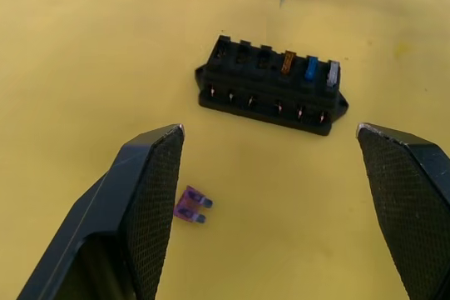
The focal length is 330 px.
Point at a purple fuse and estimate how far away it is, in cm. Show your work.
Position in the image: (191, 207)
Opposite edges: (187, 220), (201, 192)
Size in the image = sqrt((201 - 187)^2 + (220 - 192)^2) = 31 px
True size ≈ 1.7 cm
Depth = focal length * true size / size in the image = 330 * 1.7 / 31 = 18.1 cm
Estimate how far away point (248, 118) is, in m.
0.23
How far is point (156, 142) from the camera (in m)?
0.08
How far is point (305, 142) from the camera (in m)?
0.23
